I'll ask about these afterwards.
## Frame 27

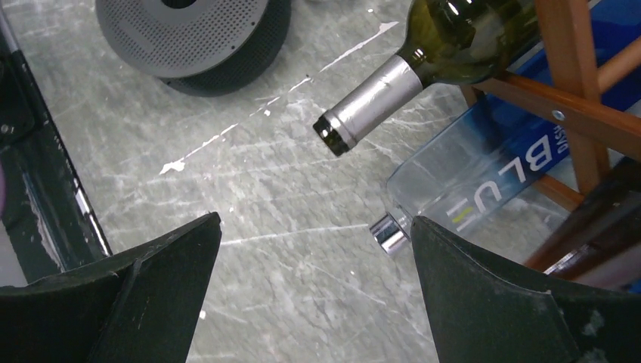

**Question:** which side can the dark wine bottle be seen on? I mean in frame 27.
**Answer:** right

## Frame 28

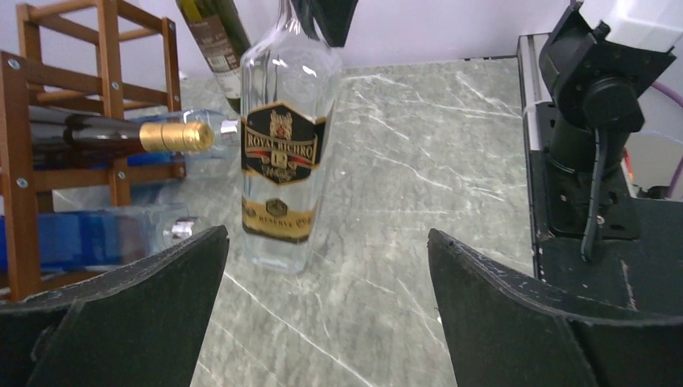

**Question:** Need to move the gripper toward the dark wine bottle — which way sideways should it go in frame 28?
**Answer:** left

